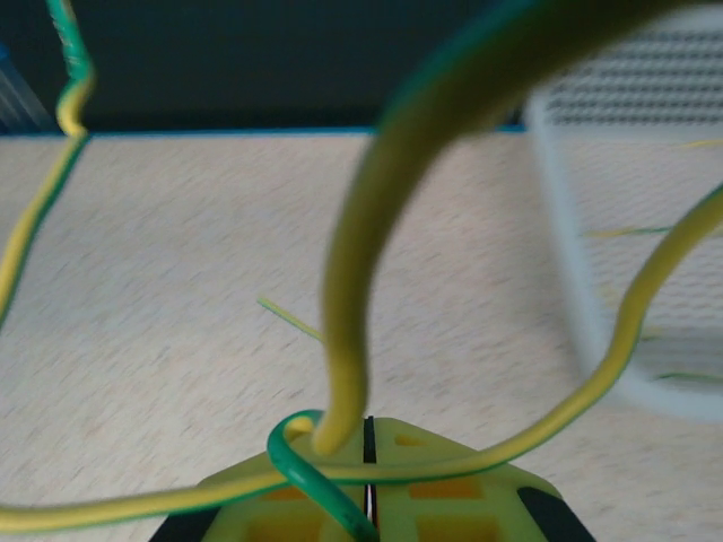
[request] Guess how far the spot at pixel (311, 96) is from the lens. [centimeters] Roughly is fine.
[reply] 46 centimeters
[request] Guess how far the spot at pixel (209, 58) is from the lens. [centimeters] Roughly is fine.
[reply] 43 centimeters
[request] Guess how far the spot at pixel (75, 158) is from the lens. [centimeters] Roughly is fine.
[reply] 46 centimeters
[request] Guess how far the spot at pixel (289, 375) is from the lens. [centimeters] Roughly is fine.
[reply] 31 centimeters
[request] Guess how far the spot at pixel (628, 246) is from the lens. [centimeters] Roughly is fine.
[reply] 35 centimeters
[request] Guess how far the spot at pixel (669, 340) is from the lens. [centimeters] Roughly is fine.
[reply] 30 centimeters
